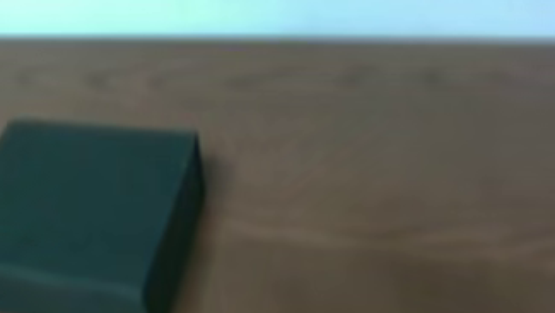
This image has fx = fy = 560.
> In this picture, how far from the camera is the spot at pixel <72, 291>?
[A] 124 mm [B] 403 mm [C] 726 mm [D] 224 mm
B
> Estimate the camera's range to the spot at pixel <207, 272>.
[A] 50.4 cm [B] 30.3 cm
A
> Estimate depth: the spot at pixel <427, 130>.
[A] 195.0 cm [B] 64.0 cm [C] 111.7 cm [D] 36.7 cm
B
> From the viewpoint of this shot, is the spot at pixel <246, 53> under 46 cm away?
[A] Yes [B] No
B
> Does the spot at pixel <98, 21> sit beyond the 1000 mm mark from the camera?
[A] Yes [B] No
B
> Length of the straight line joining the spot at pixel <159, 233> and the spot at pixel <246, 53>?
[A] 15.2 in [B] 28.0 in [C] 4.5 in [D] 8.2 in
A
